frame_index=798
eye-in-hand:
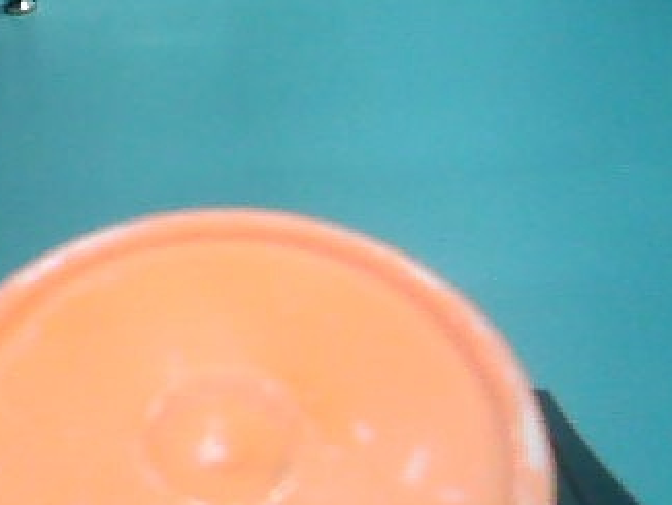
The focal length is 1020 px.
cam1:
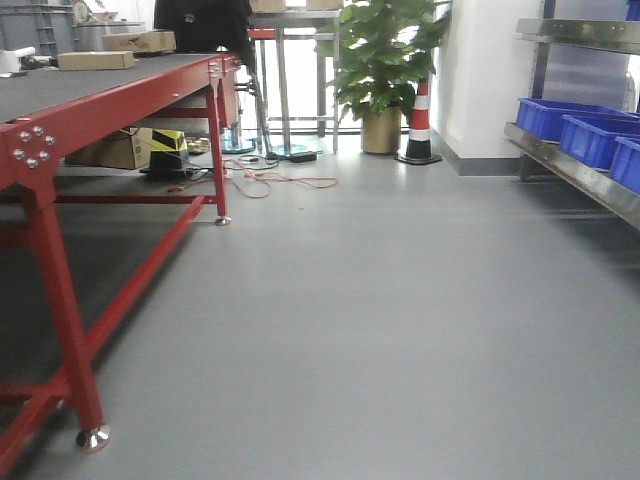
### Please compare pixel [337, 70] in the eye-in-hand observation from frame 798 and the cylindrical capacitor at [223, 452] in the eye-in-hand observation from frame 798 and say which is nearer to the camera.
cylindrical capacitor at [223, 452] in the eye-in-hand observation from frame 798

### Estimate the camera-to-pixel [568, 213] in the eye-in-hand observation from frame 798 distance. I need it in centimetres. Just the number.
177.1

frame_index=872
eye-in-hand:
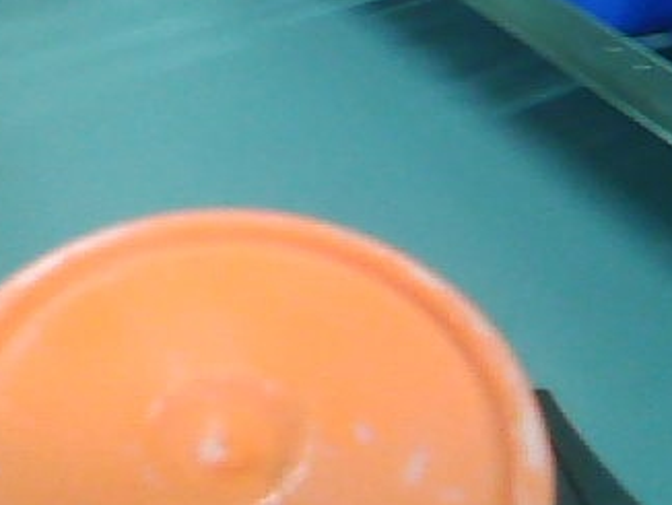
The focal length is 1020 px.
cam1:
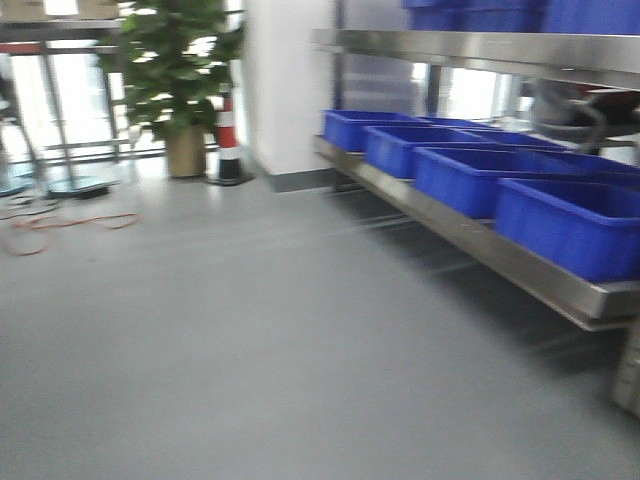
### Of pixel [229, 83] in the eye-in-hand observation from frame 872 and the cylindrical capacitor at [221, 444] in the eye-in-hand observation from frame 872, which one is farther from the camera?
pixel [229, 83] in the eye-in-hand observation from frame 872

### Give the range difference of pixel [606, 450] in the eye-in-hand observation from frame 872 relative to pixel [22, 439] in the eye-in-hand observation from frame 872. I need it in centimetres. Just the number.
136.9

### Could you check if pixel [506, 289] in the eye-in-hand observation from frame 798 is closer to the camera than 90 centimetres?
no

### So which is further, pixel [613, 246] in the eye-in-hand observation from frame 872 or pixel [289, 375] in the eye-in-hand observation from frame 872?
pixel [613, 246] in the eye-in-hand observation from frame 872

